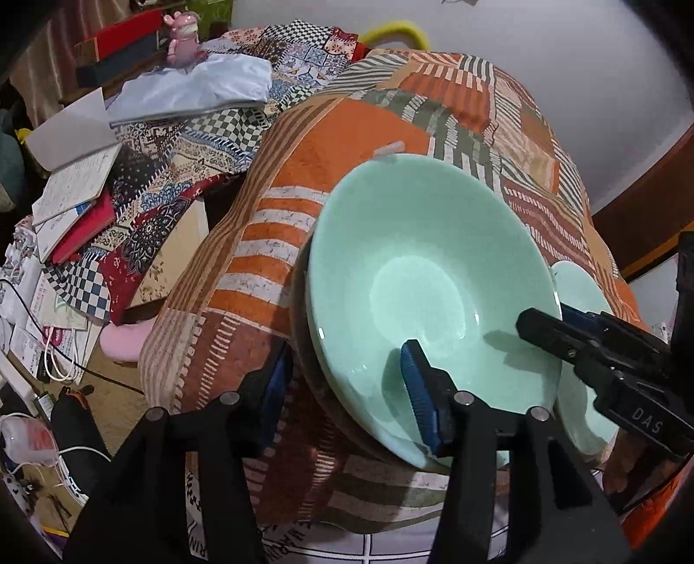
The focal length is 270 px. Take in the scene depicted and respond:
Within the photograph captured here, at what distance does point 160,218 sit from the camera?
0.247 m

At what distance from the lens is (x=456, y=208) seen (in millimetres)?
142

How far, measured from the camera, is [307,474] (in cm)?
9.8

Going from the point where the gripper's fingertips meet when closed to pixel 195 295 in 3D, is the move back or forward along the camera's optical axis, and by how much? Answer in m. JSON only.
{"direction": "forward", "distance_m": 0.032}

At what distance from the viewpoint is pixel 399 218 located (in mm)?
139

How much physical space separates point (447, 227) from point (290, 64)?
2.778 ft

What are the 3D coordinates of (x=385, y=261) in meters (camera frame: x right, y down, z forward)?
(0.020, -0.010, 0.140)

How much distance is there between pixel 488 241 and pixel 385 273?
69 millimetres

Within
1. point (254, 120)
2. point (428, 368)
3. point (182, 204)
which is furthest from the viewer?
point (254, 120)

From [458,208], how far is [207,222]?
27.9 centimetres

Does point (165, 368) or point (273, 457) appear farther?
point (165, 368)

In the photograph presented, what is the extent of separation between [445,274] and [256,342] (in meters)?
0.112

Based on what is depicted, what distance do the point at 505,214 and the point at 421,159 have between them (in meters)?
0.062

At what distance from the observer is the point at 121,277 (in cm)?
24.3

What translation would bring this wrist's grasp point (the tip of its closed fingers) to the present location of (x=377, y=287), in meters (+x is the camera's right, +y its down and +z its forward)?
(0.015, -0.031, 0.004)

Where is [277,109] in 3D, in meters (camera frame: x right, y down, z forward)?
(-0.151, -0.366, 0.474)

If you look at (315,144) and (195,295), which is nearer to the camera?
(195,295)

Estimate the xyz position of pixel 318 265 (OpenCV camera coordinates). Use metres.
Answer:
(-0.011, -0.005, 0.097)

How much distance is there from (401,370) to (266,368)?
5.6 centimetres

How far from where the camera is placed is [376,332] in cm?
12.4

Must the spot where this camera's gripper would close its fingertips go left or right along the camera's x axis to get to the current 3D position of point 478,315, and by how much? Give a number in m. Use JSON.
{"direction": "right", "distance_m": 0.080}

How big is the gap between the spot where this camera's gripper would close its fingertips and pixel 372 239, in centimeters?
5.7

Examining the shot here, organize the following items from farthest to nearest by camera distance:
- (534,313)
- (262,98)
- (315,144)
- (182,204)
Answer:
(262,98), (182,204), (315,144), (534,313)

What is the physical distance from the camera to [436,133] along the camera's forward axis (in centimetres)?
28.5

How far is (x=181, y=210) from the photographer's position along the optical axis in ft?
0.828

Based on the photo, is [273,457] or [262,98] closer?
[273,457]

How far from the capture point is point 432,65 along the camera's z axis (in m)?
0.454
